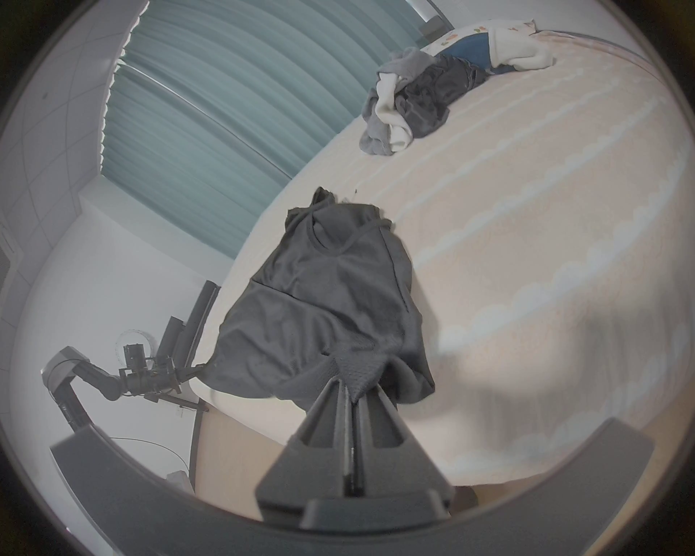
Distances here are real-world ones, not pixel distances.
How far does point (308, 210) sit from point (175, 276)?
282.0 cm

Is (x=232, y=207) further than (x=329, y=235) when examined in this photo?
Yes

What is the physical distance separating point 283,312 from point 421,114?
0.381 m

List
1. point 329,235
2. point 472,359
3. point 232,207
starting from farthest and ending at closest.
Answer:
point 232,207, point 329,235, point 472,359

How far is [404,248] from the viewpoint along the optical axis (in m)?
0.174

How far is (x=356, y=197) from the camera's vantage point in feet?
1.017

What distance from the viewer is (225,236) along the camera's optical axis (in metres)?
2.222

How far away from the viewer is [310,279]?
0.853 ft

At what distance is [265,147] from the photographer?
4.517 feet

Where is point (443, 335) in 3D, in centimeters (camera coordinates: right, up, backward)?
(6.4, -3.8, -11.4)

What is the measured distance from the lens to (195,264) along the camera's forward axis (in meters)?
2.096

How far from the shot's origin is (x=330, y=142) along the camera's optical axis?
103.4cm

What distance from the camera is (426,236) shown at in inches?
6.45

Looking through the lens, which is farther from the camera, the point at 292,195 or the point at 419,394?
the point at 292,195

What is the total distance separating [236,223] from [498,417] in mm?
2574

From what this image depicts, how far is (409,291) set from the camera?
0.484 feet

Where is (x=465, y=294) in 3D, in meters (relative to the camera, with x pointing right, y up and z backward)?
(0.081, -0.011, -0.116)

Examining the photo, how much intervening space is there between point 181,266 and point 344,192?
269.6cm

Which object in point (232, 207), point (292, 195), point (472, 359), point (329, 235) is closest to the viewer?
point (472, 359)

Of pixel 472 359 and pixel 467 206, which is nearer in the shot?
pixel 472 359

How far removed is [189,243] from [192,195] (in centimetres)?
73.0

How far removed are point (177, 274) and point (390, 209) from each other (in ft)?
9.820

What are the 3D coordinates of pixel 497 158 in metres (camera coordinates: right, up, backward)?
(0.154, 0.123, -0.138)
